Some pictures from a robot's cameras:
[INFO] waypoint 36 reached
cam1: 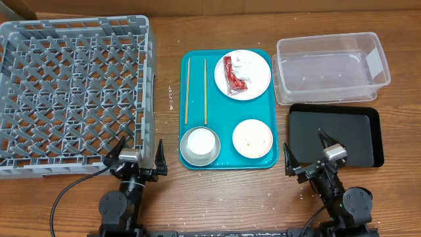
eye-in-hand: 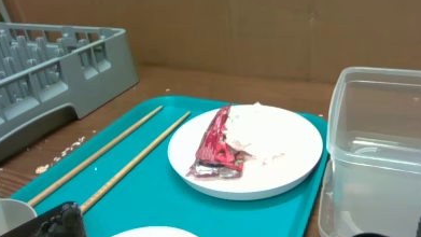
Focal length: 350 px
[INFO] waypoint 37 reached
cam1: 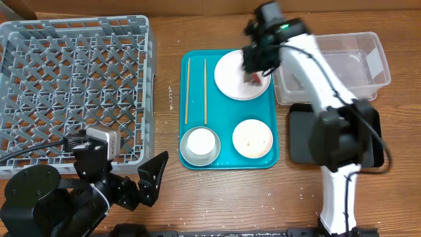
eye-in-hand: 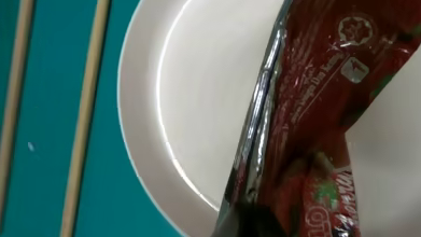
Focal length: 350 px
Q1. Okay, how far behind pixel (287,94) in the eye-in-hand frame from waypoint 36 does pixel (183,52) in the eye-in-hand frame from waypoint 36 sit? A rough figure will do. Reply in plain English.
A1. Roughly 0.14 m farther from the camera.

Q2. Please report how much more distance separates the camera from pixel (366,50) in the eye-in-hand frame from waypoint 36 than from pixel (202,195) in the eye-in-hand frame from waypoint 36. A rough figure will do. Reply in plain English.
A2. My estimate is 0.16 m.

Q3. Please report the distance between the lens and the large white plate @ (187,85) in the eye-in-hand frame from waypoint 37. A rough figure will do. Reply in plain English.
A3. It's 0.20 m away.

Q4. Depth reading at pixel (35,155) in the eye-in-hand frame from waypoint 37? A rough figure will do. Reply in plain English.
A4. Roughly 0.26 m.

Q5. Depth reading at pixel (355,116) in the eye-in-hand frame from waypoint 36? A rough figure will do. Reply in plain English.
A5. It's 0.41 m away.

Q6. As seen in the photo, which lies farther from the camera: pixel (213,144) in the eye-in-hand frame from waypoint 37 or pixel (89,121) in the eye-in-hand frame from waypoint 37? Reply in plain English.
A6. It's pixel (89,121) in the eye-in-hand frame from waypoint 37.

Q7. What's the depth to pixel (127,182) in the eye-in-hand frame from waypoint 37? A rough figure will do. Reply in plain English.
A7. Its depth is about 0.24 m.

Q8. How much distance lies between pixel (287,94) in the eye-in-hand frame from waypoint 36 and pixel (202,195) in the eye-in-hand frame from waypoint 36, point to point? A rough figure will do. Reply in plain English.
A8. Around 0.27 m, point to point.

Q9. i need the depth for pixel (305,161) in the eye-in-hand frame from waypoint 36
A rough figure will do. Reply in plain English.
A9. Looks like 0.39 m.

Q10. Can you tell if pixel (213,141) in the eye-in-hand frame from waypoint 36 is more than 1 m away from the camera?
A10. no

